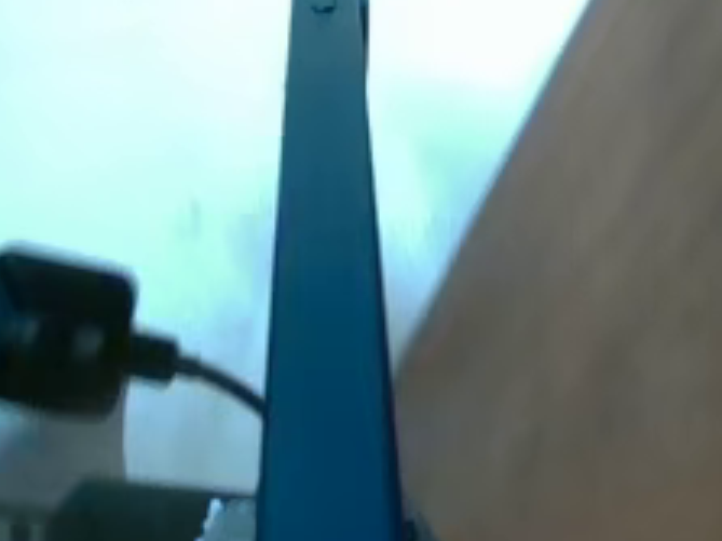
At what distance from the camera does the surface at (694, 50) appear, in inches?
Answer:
Roughly 16.9 in from the viewpoint.
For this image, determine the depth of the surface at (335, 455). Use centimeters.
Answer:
The depth is 7.8 cm.
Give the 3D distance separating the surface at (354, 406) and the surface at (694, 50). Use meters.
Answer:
The distance is about 0.386 m.
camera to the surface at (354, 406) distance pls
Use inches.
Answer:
Around 3.2 in.
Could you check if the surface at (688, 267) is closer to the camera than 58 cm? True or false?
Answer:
true
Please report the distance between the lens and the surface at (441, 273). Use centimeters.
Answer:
It's roughly 70.6 cm from the lens.
